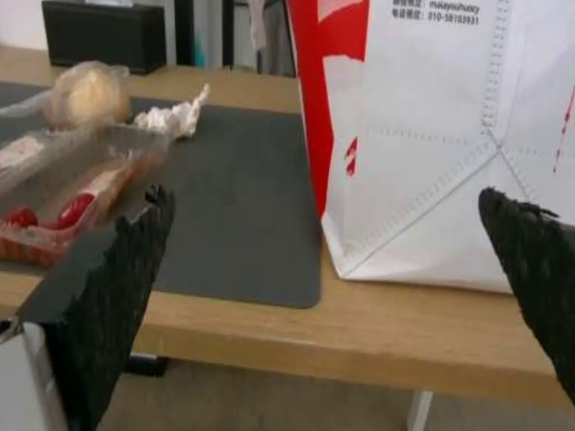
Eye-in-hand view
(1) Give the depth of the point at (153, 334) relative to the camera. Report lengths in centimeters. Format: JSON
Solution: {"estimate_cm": 26.7}
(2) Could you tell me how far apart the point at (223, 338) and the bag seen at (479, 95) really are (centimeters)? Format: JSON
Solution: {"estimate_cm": 22.3}
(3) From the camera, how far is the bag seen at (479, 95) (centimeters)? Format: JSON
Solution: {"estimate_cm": 25.7}
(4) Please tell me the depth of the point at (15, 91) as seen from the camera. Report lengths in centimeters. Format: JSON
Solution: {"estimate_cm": 61.3}
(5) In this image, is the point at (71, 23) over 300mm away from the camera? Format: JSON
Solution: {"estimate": true}
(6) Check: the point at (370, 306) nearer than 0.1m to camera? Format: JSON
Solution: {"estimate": false}
